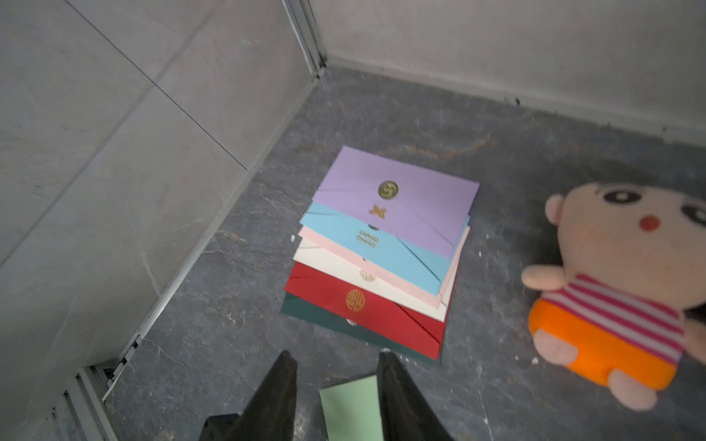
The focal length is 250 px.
Would it be wrong to say the gripper is to the right of the green envelope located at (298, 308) in the wrist camera image? -> no
If the gripper moves right in the camera's view, relative to the green envelope is it heading toward it or away from it? -> away from it
